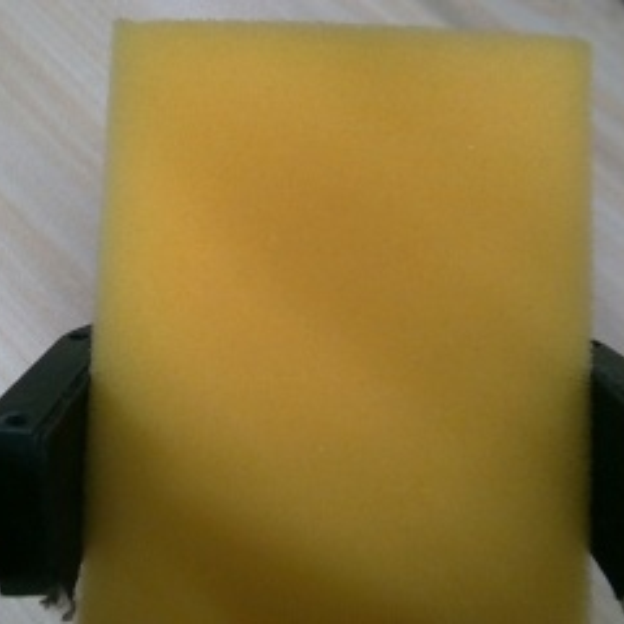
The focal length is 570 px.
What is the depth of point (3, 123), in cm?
13.7
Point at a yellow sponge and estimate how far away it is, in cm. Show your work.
Position in the image: (339, 471)
Edges: (95, 322), (586, 328)
Apparent size = √((586 - 95)² + (328 - 322)²) = 491 px
Real size ≈ 6.5 cm
Distance = focal length × real size / apparent size = 570 × 6.5 / 491 = 7.5 cm
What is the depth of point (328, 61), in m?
0.071
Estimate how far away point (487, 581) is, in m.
0.072
